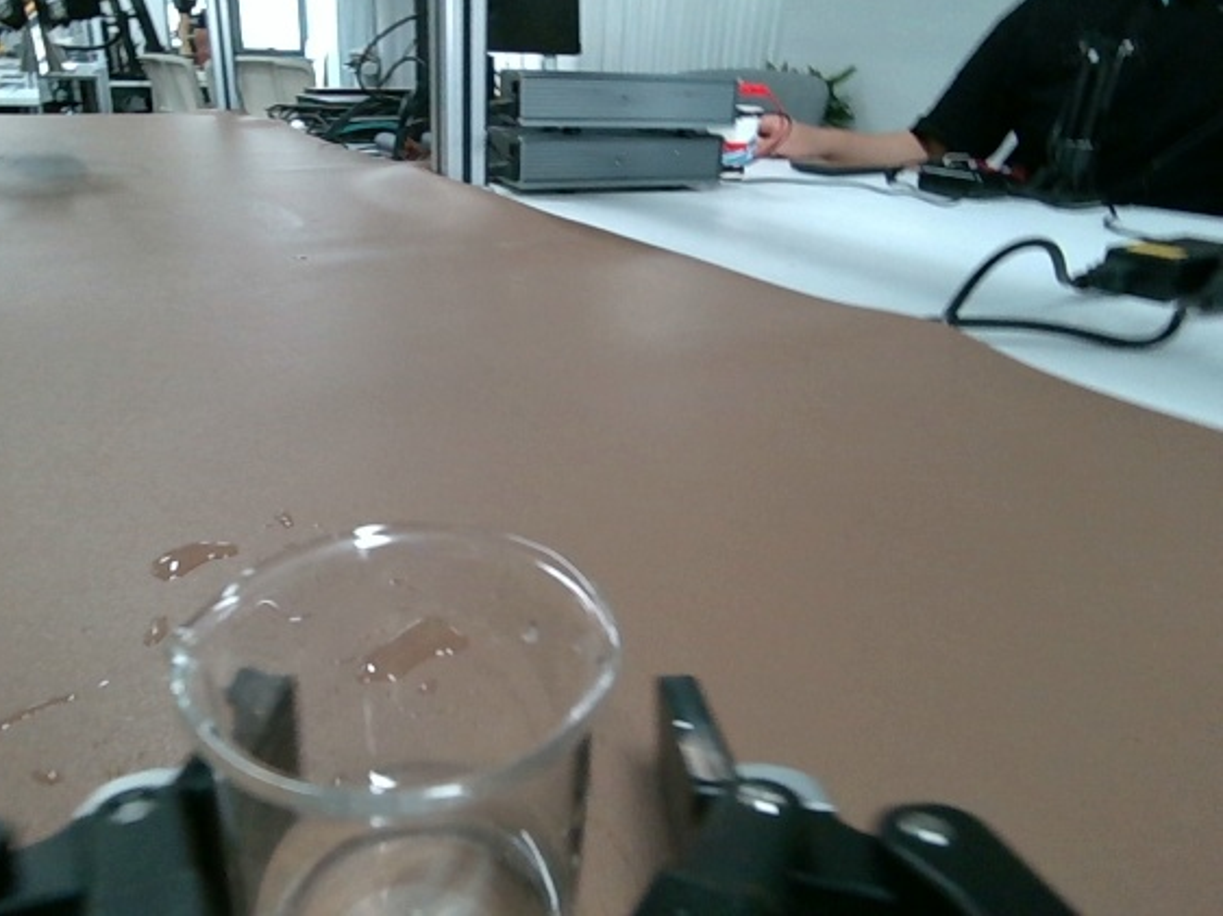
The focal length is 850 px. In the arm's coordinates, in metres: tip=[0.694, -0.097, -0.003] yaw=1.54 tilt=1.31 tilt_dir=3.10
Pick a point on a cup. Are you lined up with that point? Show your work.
Cup: at (392, 688)
Going straight down, the gripper lands at: (475, 723)
Error right in the picture ~ -0.017 m
Error up in the picture ~ 0.005 m
Picture right, in the arm's axes = (cos(yaw), sin(yaw)) = (cos(1.54), sin(1.54)) = (0.031, 1.000)
Picture up, in the arm's axes = (-sin(yaw), cos(yaw)) = (-1.000, 0.031)
Move = error right * picture right + error up * picture up = -0.017 * (0.031, 1.000) + 0.005 * (-1.000, 0.031) = (-0.006, -0.017) m
Goal = tip + move = (0.694, -0.097) + (-0.006, -0.017) = (0.688, -0.114) m
Length of the move = sqrt((-0.006)**2 + (-0.017)**2) = 0.018 m
Lined up (within 0.02 m)? 0.018 < 0.02, so yes
